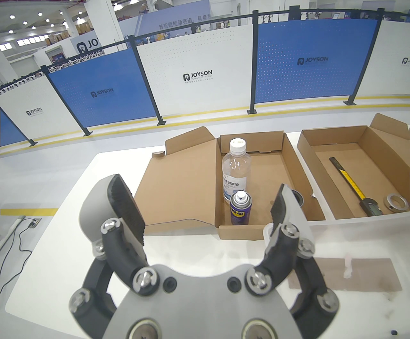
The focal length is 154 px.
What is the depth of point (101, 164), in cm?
62.7
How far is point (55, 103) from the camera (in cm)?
242.1
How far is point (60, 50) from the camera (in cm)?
214.3
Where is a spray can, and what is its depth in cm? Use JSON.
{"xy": [241, 207], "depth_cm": 29.8}
